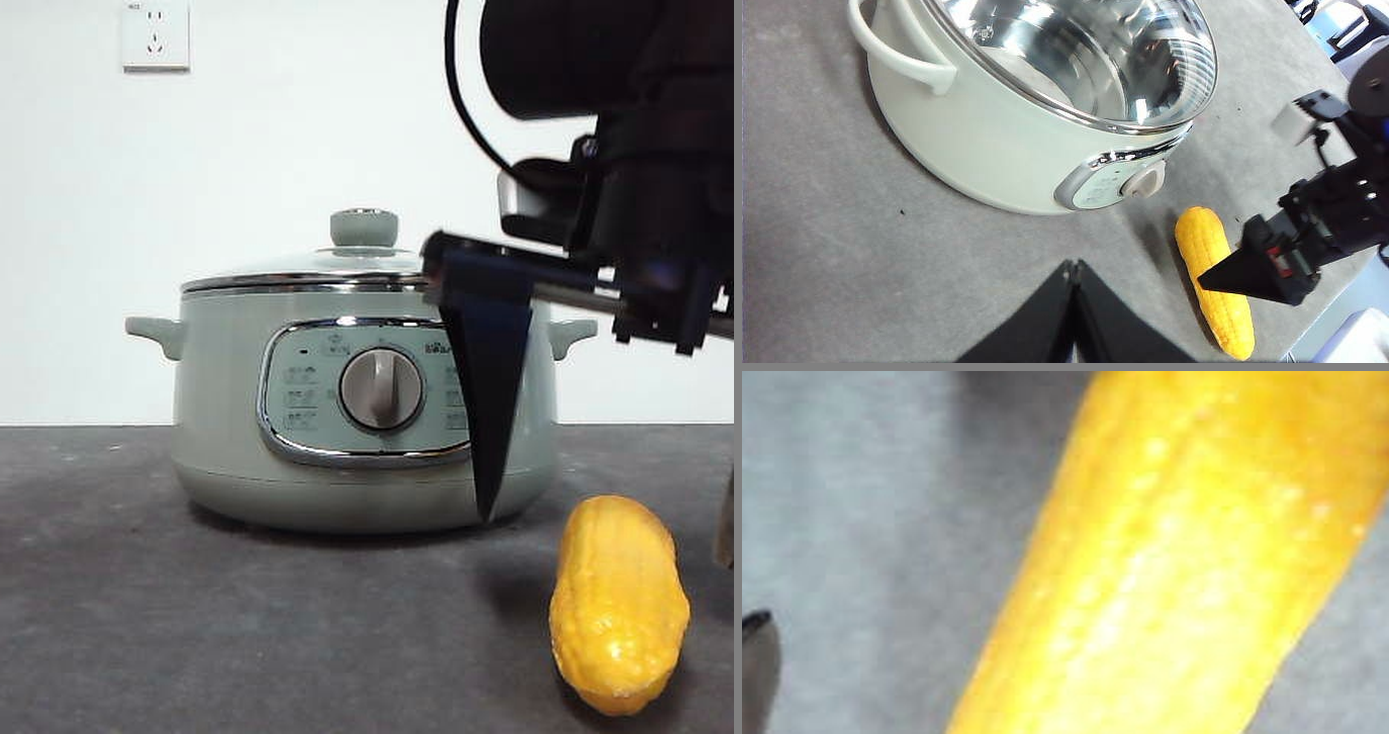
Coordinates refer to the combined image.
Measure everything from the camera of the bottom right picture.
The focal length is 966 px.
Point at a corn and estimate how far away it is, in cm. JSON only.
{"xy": [1174, 597], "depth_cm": 12.5}
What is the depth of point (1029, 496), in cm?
16.9
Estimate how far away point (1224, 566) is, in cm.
12.3
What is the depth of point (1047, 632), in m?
0.134
